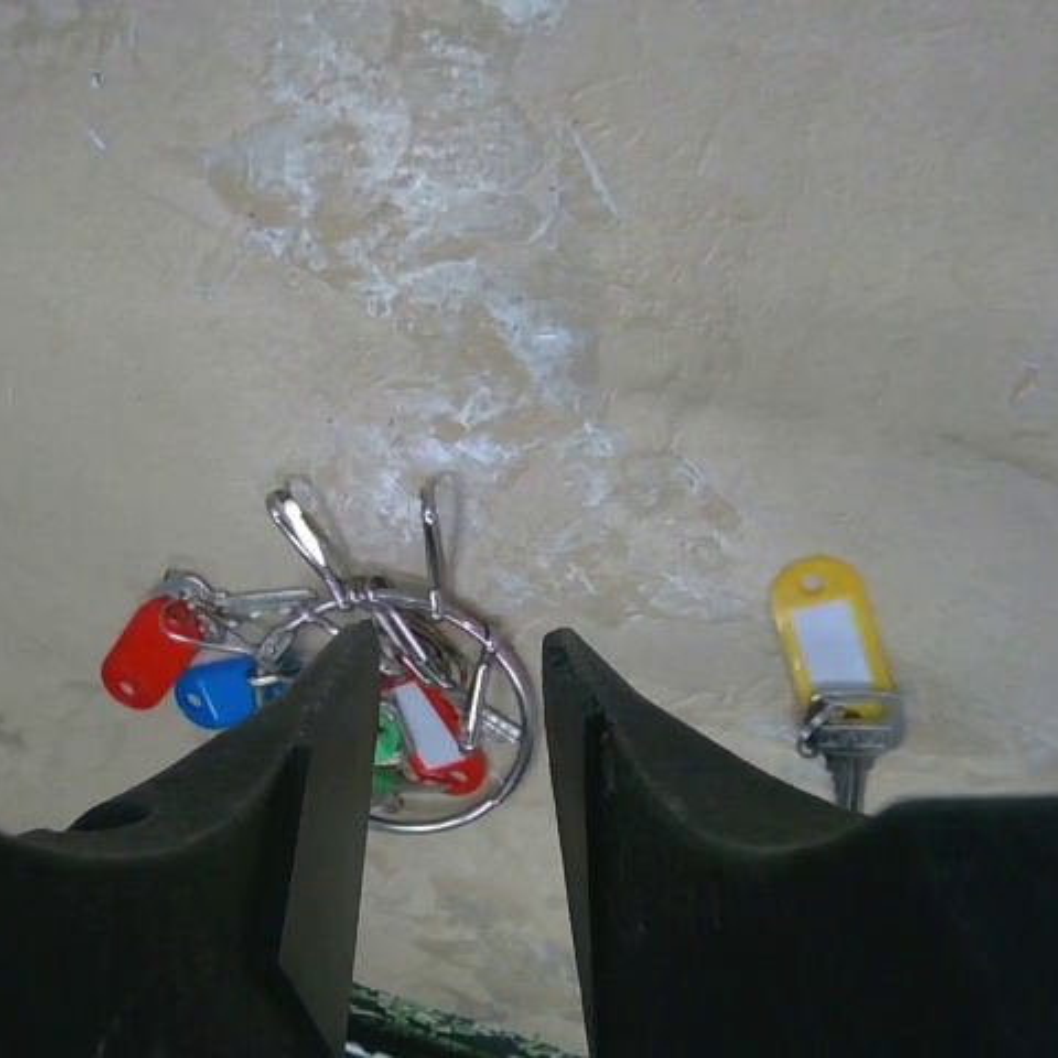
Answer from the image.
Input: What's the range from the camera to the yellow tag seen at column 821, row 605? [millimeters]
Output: Estimated at 214 mm.
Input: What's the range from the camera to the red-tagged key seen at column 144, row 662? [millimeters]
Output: Estimated at 273 mm.
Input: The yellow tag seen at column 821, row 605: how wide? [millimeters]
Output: Roughly 22 mm.
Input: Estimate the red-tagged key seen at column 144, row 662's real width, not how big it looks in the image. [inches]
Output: About 0.9 in.
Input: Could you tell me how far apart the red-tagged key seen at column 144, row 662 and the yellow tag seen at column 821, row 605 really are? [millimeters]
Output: About 199 mm apart.
